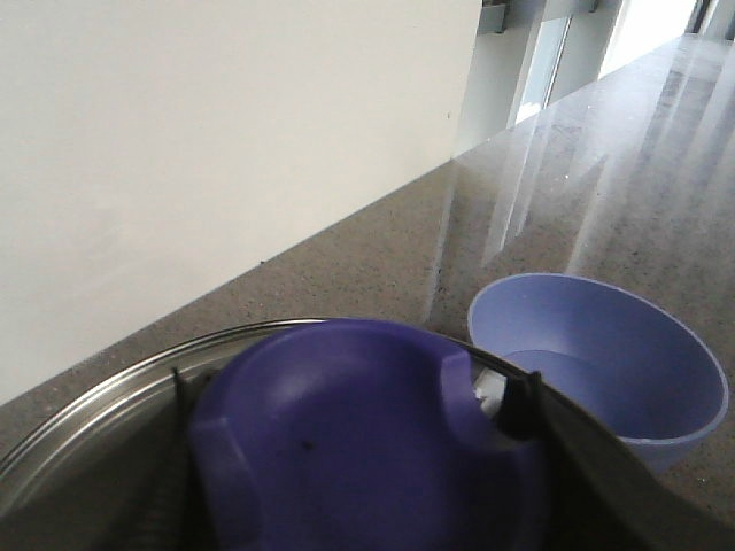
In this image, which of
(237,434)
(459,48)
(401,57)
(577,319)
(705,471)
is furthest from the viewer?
(459,48)

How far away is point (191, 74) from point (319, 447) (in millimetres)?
305

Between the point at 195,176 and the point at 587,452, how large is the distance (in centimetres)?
34.2

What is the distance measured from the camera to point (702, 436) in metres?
0.282

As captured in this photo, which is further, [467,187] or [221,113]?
[467,187]

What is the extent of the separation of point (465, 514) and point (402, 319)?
0.352m

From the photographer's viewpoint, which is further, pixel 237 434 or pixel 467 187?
pixel 467 187

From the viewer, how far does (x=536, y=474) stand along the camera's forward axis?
0.286 ft

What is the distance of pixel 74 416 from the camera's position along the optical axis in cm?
17.9

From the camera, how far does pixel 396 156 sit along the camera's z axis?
0.596 m

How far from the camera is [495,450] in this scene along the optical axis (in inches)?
3.57

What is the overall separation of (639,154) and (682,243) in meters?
0.252

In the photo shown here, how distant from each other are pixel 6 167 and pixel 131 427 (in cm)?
17.3

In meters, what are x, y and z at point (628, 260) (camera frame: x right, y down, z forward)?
(0.254, 0.007, 0.556)

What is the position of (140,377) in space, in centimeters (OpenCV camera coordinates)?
(-7.8, 4.3, 19.5)

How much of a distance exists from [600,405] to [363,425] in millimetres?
323

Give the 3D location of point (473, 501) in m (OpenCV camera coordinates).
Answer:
(0.016, 0.038, 0.088)

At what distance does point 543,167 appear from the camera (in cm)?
73.1

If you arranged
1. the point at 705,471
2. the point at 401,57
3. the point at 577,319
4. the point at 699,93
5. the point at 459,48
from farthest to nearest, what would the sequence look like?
1. the point at 699,93
2. the point at 459,48
3. the point at 401,57
4. the point at 577,319
5. the point at 705,471

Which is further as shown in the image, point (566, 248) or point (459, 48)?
point (459, 48)

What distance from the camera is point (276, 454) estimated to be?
92mm

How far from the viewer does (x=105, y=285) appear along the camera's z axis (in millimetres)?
357

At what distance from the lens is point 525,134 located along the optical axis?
2.716ft
